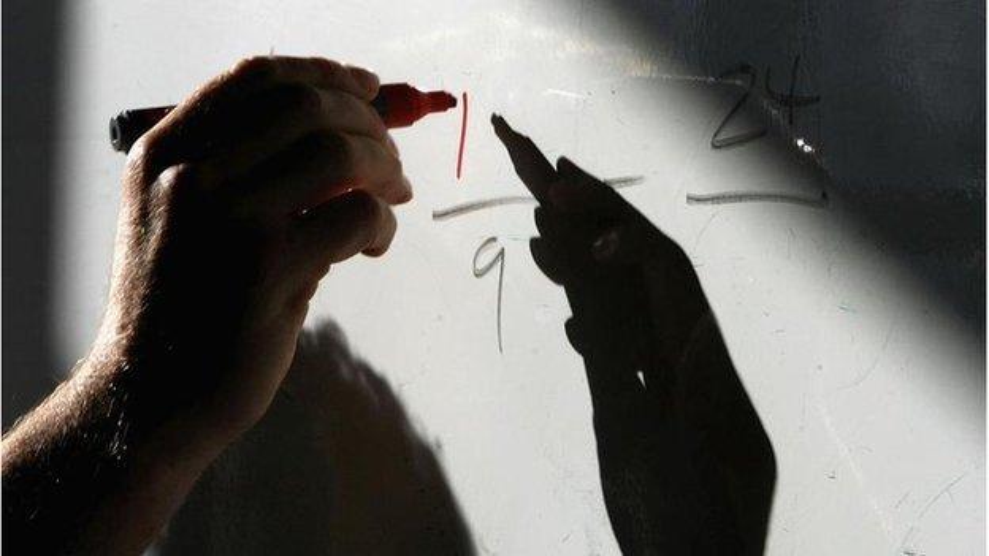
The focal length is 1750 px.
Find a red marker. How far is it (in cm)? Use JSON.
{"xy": [385, 105], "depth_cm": 62.9}
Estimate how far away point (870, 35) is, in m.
0.544
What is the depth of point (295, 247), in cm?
59.2
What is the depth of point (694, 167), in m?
0.580
